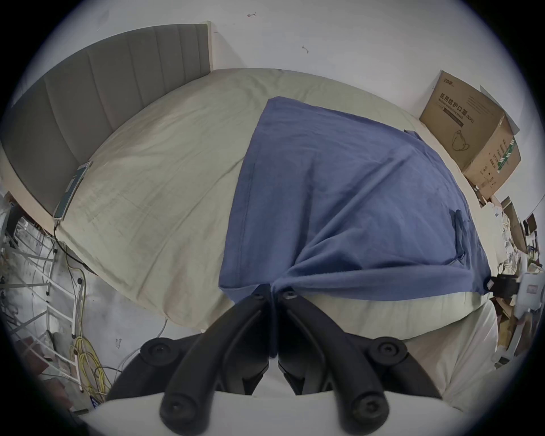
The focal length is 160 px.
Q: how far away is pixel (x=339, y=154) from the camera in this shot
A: Roughly 24.5 centimeters.
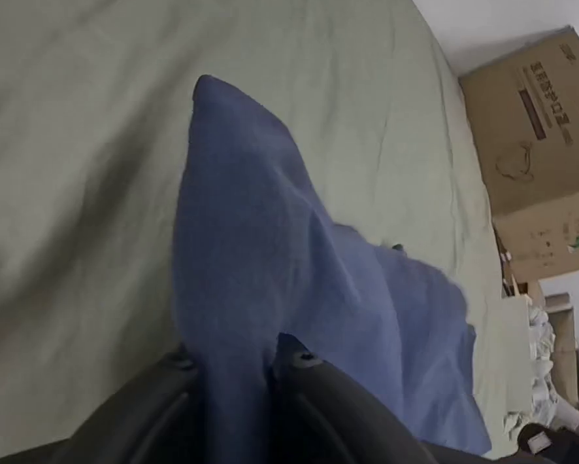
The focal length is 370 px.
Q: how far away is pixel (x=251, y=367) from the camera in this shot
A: Roughly 10.0 centimeters.
